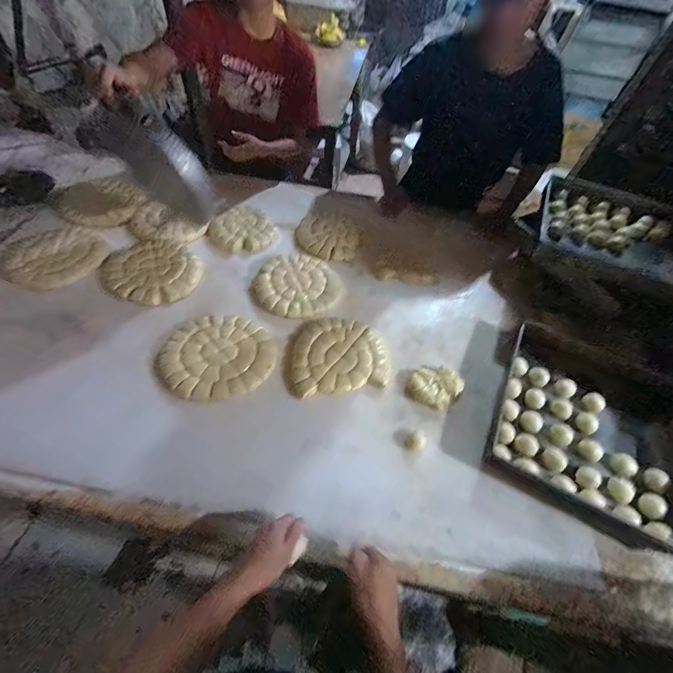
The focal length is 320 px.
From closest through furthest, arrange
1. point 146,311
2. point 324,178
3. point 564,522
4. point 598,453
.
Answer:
point 564,522
point 598,453
point 146,311
point 324,178

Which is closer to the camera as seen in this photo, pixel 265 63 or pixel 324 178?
pixel 265 63

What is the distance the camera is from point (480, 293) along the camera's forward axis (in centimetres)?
97.4

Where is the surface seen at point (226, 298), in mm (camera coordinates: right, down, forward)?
(-308, -106, 896)

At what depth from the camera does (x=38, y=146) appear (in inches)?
44.13

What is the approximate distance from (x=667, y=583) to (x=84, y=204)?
5.995ft

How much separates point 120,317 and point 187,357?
0.783 ft

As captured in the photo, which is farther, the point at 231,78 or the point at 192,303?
the point at 231,78

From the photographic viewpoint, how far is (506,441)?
0.71 meters

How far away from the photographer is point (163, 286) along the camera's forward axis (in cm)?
90.8

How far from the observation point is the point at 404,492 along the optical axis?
0.66m

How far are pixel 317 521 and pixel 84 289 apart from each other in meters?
0.85

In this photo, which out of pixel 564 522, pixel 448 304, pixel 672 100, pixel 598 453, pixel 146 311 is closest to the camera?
pixel 564 522

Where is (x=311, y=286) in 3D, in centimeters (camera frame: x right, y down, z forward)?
(-7.3, -14.5, 93.6)

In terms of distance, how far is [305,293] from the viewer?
36.31 inches

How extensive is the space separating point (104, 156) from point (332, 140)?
1.27 m

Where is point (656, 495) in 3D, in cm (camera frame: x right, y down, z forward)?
(65.8, 32.6, 65.8)

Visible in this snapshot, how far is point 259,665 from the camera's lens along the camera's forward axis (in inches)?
18.40

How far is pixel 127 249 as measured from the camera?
96.0cm

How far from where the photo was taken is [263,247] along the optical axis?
1.02 meters

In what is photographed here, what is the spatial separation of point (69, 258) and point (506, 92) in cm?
143.3

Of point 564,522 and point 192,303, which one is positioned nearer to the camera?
point 564,522

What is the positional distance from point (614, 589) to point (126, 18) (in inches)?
118.16
